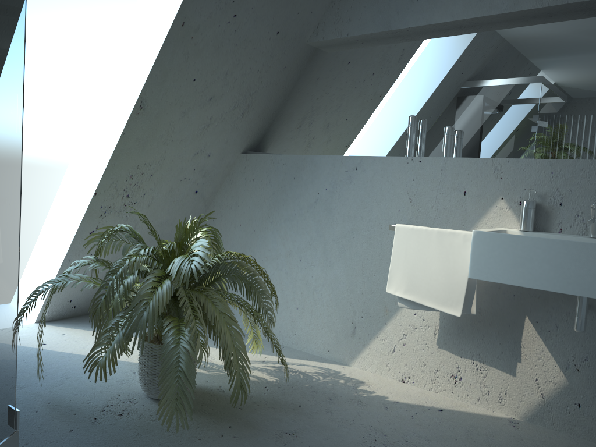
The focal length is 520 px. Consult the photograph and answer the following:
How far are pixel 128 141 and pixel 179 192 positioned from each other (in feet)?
2.10

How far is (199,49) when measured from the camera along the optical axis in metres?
2.73

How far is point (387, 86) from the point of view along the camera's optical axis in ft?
9.77

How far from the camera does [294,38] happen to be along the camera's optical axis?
310 cm

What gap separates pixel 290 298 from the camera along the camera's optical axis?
3293mm

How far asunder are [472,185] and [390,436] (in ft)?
4.08

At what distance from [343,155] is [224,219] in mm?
1069

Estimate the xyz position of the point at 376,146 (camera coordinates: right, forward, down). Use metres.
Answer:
(0.46, 3.03, -0.45)

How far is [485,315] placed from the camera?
99.6 inches

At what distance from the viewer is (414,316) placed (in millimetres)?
2763

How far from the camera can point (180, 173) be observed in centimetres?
331

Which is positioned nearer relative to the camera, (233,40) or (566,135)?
(566,135)

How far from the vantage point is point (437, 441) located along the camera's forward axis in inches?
85.3

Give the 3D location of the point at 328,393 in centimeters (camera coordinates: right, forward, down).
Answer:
(15, 260, 86)

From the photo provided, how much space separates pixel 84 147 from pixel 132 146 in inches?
13.5

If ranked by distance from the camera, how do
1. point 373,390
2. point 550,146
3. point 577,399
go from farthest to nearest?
1. point 373,390
2. point 550,146
3. point 577,399

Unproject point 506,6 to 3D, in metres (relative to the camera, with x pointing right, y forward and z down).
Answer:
(0.99, 2.45, -1.03)

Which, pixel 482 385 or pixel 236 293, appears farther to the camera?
pixel 236 293

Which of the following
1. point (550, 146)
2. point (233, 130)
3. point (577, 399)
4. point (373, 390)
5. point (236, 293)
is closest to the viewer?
point (577, 399)

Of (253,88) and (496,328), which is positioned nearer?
(496,328)

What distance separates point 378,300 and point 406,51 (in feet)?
4.62

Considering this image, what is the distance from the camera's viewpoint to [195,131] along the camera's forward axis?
3.13 meters

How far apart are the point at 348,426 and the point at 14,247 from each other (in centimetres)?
162
